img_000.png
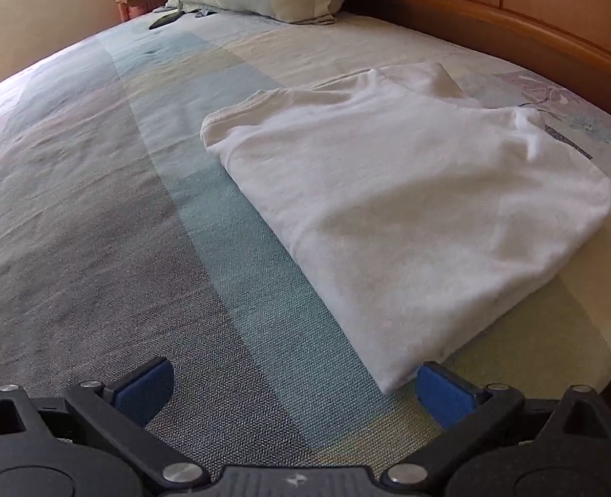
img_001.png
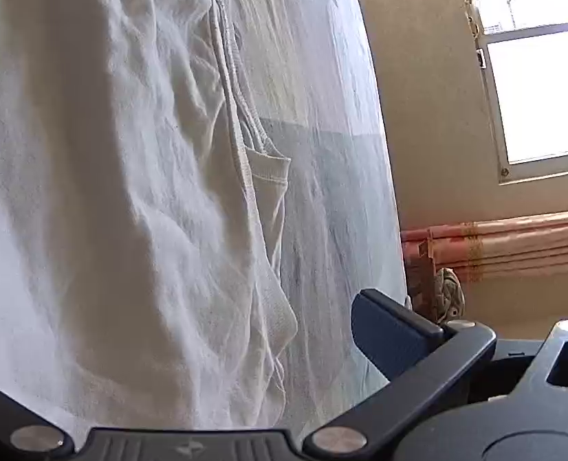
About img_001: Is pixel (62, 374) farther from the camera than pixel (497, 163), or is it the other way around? pixel (497, 163)
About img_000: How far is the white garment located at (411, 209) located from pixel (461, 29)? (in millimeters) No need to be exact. 499 mm
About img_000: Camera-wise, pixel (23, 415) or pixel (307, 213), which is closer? pixel (23, 415)
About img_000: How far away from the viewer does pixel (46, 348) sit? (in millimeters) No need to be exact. 188 mm
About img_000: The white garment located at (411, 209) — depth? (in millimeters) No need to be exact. 210 mm
